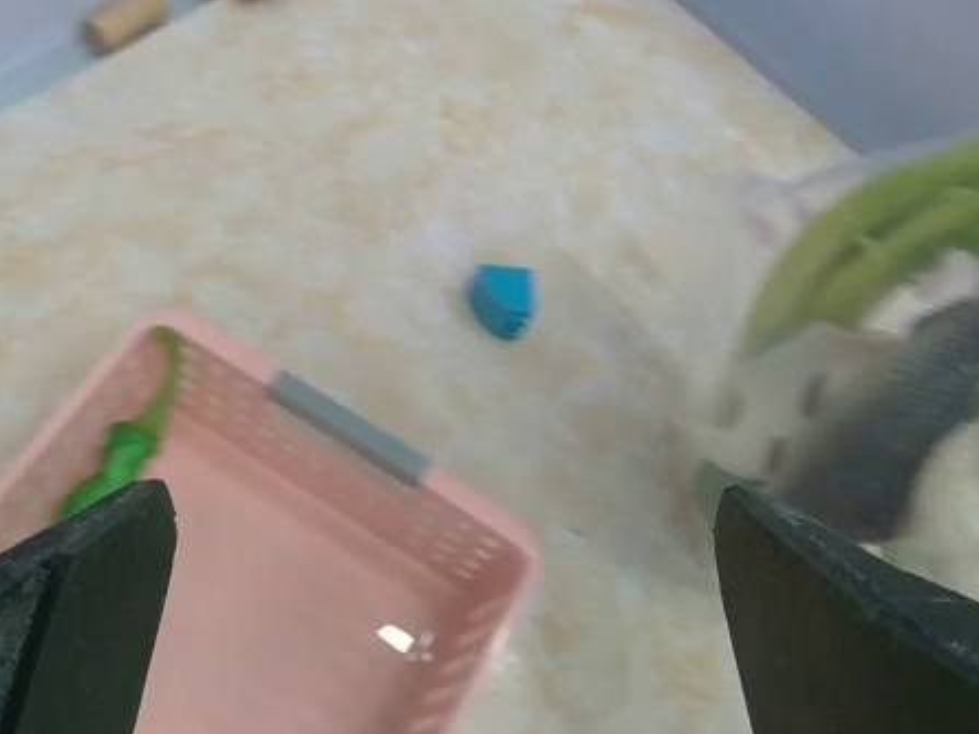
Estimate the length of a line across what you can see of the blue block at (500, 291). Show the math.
Actual size ≈ 4.2 cm
Endpoints: (500, 265), (500, 338)
Size in pixels = 338 - 265 = 73 px
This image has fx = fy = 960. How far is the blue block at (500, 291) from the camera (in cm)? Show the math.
Depth = focal length · actual size / size in pixels = 960 · 4.2 / 73 = 55.2 cm
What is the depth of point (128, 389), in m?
0.425
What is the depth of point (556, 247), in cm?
59.5
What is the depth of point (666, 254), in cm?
61.2
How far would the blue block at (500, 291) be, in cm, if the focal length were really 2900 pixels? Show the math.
Depth = focal length · actual size / size in pixels = 2900 · 4.2 / 73 = 166.8 cm
